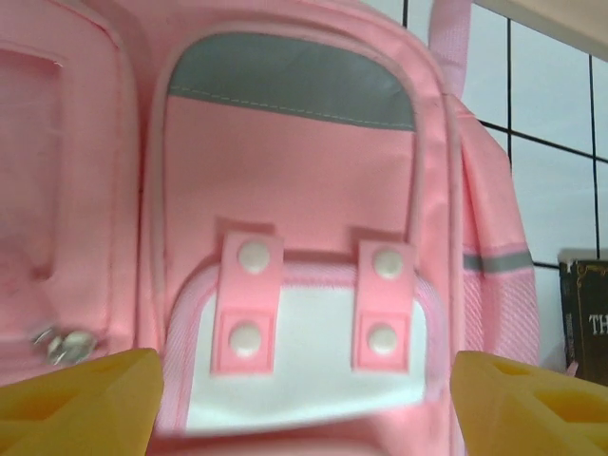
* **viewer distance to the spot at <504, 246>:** 20.4 cm
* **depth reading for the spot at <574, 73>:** 32.7 cm
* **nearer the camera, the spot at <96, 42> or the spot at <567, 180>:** The spot at <96, 42>
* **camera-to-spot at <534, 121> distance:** 30.1 cm
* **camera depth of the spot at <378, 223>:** 16.9 cm
